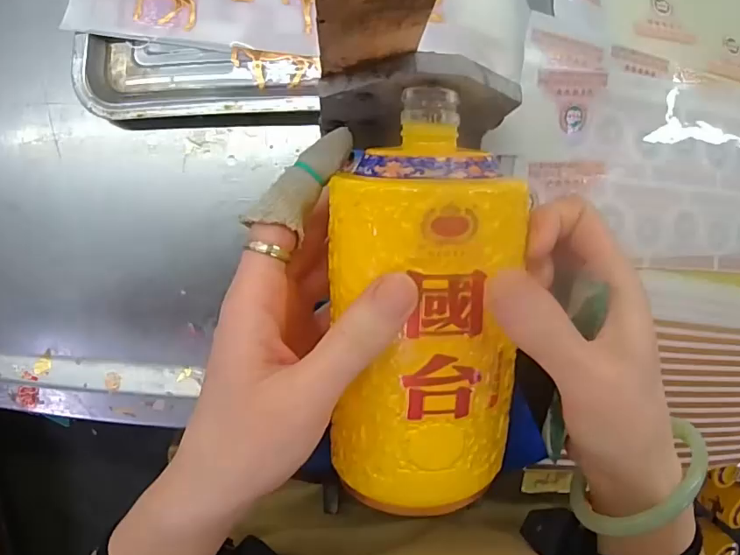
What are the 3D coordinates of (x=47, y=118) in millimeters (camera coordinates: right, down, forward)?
(-227, -109, 318)

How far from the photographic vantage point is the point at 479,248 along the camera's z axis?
199 mm

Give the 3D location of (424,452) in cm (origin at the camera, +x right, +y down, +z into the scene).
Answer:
(2.3, 7.4, 22.1)

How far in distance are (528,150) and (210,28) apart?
0.222m

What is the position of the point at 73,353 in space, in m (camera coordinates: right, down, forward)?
(-0.205, 0.055, 0.333)

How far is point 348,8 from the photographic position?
0.526ft

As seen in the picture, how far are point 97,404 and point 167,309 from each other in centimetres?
9.0

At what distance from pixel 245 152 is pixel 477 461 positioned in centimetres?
23.0

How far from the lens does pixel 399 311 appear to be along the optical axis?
0.197 meters

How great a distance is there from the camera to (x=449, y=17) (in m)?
0.321

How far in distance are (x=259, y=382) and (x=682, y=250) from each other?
310 mm

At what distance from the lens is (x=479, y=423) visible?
22.3cm

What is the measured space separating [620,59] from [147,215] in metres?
0.338

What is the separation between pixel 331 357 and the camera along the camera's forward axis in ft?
0.641

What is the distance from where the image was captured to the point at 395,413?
8.61 inches

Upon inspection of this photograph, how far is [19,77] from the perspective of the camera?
0.315 metres

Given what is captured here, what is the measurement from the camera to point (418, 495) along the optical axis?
23.0 cm
